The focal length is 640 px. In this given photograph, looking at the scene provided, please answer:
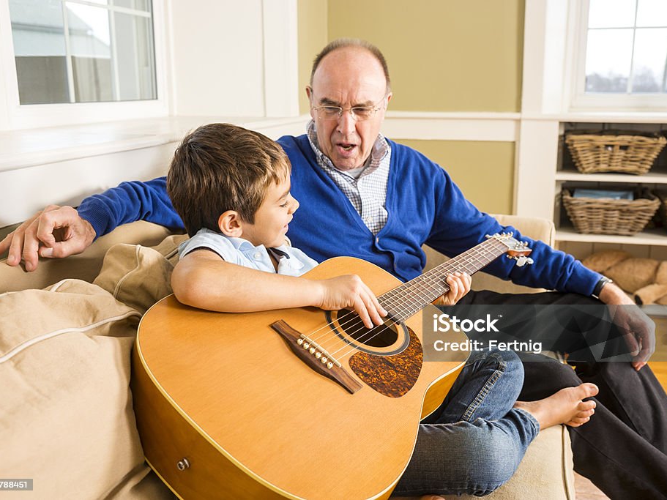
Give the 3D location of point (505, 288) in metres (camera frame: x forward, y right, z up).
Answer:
(1.90, 0.51, -0.11)

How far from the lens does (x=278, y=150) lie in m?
1.23

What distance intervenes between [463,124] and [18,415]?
2644 millimetres

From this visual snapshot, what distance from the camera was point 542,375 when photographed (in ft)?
4.88

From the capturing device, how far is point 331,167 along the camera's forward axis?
65.7 inches

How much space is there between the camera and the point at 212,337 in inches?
40.0

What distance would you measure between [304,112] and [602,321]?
60.9 inches

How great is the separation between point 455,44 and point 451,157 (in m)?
0.53

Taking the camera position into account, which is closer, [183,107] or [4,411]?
[4,411]

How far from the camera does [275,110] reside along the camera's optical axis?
8.21 ft

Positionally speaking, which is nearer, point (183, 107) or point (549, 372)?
point (549, 372)

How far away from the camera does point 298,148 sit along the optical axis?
5.64 ft

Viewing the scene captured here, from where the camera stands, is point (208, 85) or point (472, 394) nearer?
point (472, 394)

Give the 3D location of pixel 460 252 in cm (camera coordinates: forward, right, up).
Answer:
(188, 37, -1)

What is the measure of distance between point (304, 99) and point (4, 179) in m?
1.67

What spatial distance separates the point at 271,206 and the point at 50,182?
45 centimetres

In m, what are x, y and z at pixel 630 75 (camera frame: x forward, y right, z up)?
(3.23, 1.51, 0.89)

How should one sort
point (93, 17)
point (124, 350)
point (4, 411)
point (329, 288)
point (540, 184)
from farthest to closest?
point (540, 184)
point (93, 17)
point (329, 288)
point (124, 350)
point (4, 411)

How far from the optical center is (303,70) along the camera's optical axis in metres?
2.67

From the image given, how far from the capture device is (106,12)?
216 cm

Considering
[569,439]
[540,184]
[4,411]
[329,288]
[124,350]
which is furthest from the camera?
[540,184]

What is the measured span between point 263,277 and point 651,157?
2395 millimetres

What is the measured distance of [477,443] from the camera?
1.14m
